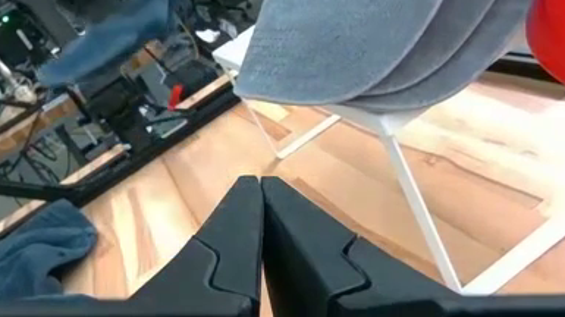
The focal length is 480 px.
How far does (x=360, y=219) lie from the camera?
44.2 centimetres

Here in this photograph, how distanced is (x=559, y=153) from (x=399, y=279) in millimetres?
391

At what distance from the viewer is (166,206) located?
63.1cm

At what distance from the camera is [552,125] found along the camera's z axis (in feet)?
1.404

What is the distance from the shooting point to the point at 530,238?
0.354m

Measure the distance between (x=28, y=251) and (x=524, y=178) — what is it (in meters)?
0.551

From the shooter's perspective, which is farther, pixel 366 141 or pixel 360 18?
pixel 366 141

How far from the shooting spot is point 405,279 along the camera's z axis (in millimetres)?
66

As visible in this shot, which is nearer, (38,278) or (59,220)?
(38,278)

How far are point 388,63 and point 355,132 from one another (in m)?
0.328

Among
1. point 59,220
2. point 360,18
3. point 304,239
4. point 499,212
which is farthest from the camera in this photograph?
point 59,220

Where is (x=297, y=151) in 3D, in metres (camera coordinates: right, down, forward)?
(0.016, -0.009, 0.590)

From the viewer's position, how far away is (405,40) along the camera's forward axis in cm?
23.4

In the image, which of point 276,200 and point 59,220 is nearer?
point 276,200

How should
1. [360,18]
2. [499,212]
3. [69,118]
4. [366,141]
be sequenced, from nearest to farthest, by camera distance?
[360,18]
[499,212]
[366,141]
[69,118]

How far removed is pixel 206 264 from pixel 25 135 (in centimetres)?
189.1

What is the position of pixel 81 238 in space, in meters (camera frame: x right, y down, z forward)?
(-0.272, 0.108, 0.625)

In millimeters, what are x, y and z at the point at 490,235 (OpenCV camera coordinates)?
(150, 55, 369)

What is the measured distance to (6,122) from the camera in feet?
5.906

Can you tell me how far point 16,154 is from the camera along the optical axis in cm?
169.8

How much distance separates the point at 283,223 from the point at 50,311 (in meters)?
0.054

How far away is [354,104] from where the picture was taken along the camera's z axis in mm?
249
